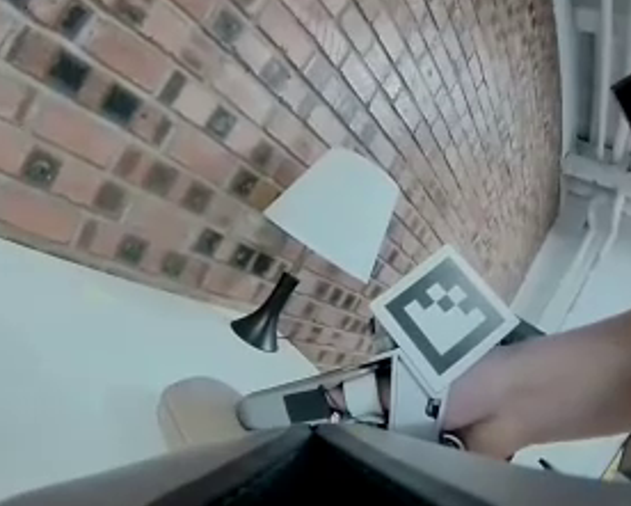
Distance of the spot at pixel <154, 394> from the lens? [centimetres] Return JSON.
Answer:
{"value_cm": 31.7}
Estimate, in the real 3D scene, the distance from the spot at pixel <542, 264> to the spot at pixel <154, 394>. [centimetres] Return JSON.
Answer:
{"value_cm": 312.3}
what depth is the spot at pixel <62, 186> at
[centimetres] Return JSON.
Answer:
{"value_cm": 38.8}
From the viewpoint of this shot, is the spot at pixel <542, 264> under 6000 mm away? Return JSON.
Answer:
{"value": true}
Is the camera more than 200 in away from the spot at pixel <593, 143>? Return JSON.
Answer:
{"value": false}
